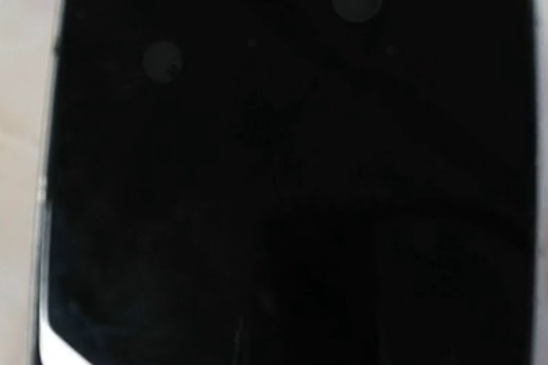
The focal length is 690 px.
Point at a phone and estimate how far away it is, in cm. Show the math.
Location: (284, 319)
Edge pixels: (41, 225), (534, 237)
Size in the image = √((534 - 41)² + (237 - 225)²) = 493 px
Physical size ≈ 6.7 cm
Distance from the camera = focal length × physical size / size in the image = 690 × 6.7 / 493 = 9.4 cm
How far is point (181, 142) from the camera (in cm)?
9.3
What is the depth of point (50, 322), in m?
0.09
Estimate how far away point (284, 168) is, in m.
0.09
